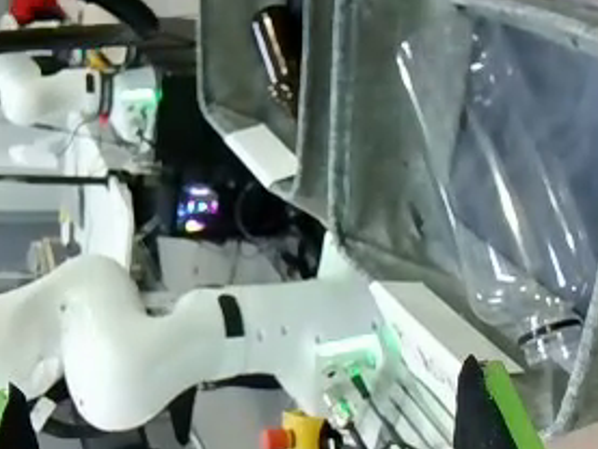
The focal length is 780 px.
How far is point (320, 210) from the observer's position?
69.6cm

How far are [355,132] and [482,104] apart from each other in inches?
3.91

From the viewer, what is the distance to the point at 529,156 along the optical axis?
0.524m

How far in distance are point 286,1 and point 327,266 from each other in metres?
0.371

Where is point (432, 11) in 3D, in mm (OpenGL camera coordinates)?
(102, 158, -568)

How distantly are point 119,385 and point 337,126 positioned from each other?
428 millimetres

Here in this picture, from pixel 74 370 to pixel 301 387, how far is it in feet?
0.944

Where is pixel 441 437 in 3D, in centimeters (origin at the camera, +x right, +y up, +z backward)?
(15.9, -23.2, -83.2)

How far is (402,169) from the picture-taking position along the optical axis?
62.1 cm

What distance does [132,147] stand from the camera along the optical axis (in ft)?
6.970

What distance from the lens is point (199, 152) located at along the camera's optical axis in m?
2.232

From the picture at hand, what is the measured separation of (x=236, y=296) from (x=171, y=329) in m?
0.094

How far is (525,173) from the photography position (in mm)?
531

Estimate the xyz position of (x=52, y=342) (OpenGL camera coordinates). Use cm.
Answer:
(-27.0, -13.2, -83.2)

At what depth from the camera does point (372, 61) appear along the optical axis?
57.5 centimetres

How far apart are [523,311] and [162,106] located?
63.45 inches

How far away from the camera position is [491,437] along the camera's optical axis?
4.83 inches

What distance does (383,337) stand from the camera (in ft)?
3.070
